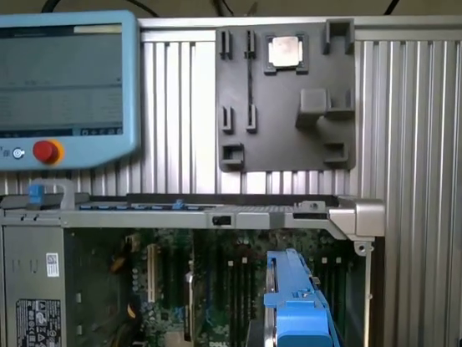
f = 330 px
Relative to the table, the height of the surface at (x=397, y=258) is 0.0 in.
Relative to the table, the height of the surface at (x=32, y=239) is 6.4 in.
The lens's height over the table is 19.8 in.
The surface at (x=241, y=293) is 0.7 in above the table.
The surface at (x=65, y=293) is 6.2 in above the table.
